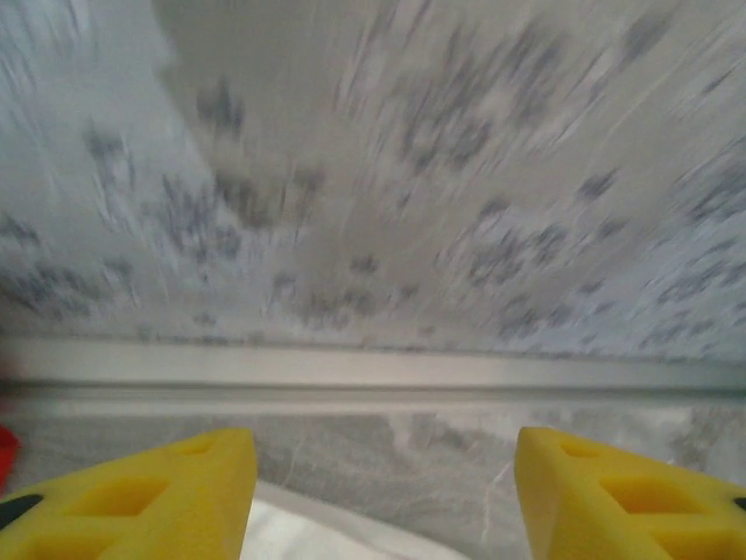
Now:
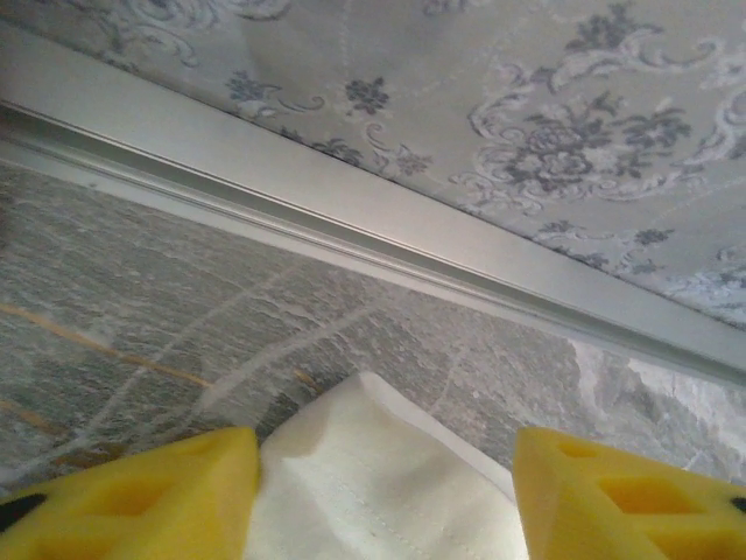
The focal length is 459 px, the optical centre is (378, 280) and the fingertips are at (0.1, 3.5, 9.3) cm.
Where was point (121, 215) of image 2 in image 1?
[96, 424]
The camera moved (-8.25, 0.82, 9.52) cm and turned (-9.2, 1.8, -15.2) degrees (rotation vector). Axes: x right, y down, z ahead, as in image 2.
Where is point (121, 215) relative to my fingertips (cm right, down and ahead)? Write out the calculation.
In image 1: (96, 424)
Lens distortion: too large to triangulate
Depth by eye ≈ 9.8 cm
Right of the camera = (x - centre x) * depth / focal length = (121 - 378) * 9.8 / 459 = -5.5 cm
Down from the camera = (y - centre y) * depth / focal length = (215 - 280) * 9.8 / 459 = -1.4 cm
Offset = (right, down, depth) - fingertips = (-5.5, -1.4, 9.8) - (0.1, 3.5, 9.3) = (-5.6, -4.9, 0.5) cm
Between the fingers? no
